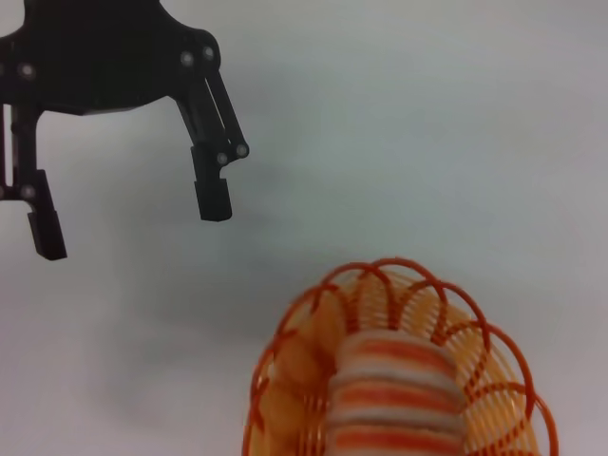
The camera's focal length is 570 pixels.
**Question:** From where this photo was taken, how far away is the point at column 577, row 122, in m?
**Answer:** 0.386 m

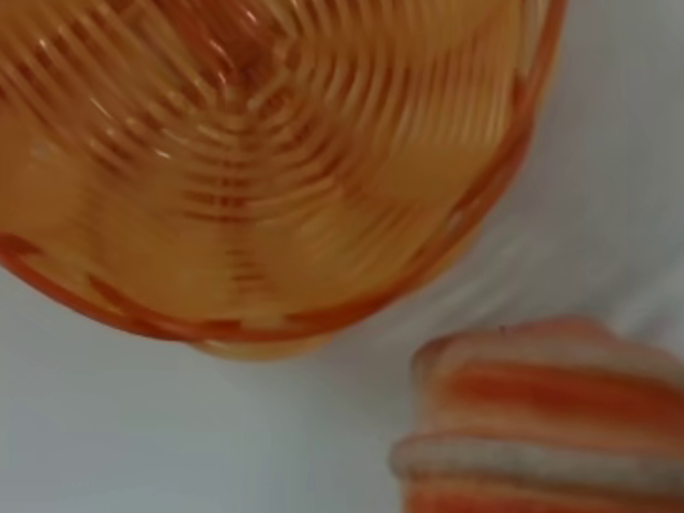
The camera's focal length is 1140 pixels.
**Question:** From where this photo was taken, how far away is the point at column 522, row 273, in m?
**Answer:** 0.216 m

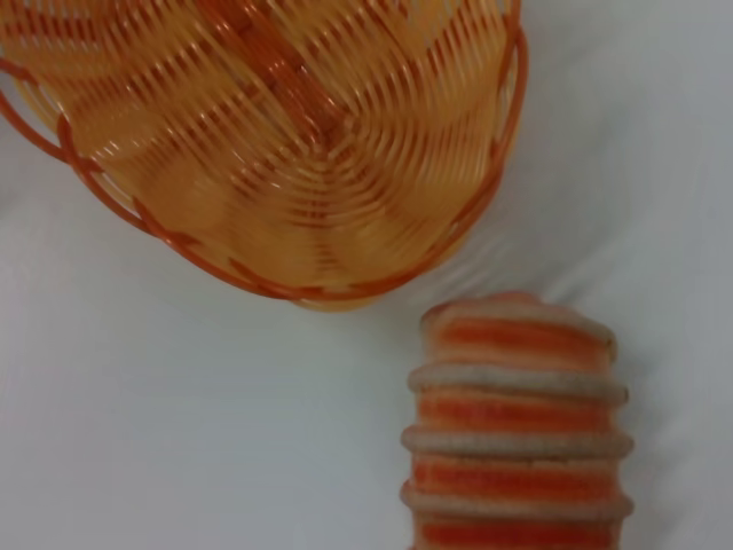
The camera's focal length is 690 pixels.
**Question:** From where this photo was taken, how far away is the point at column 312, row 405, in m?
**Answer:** 0.210 m

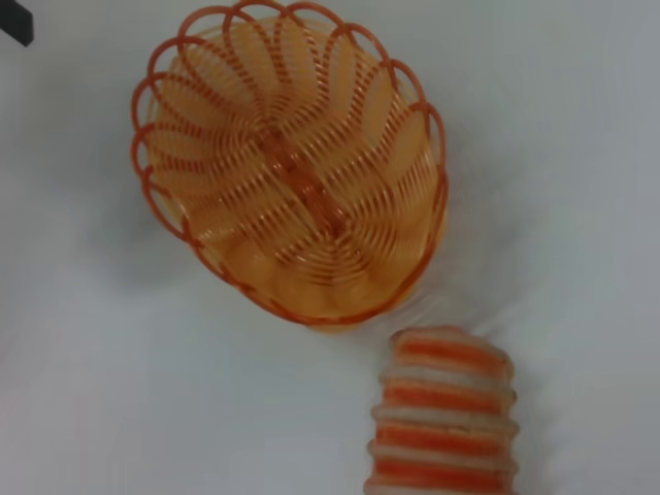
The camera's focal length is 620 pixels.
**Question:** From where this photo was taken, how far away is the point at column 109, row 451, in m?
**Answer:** 0.302 m

